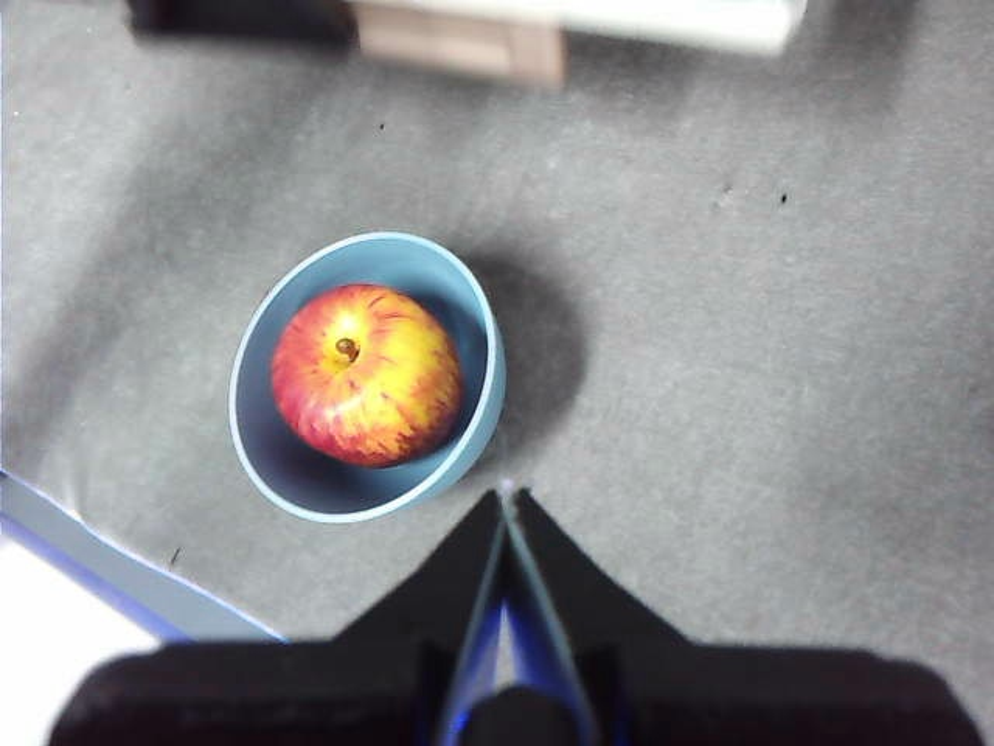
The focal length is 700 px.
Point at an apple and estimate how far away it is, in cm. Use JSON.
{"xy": [367, 379], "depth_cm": 26.8}
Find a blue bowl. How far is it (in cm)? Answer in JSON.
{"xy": [312, 485], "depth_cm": 29.2}
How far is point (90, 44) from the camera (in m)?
0.511
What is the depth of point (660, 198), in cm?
32.1
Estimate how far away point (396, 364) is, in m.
0.269
